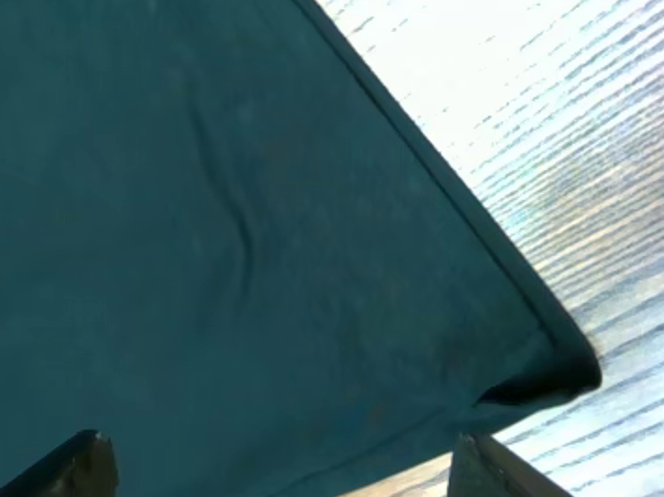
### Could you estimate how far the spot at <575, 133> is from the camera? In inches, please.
8.6 inches

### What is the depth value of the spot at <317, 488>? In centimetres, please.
29.9 centimetres

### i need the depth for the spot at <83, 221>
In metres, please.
0.311 metres

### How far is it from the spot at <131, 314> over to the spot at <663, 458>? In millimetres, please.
246 millimetres

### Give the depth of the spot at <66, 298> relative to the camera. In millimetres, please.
329 millimetres

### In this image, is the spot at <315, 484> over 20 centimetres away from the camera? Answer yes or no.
yes

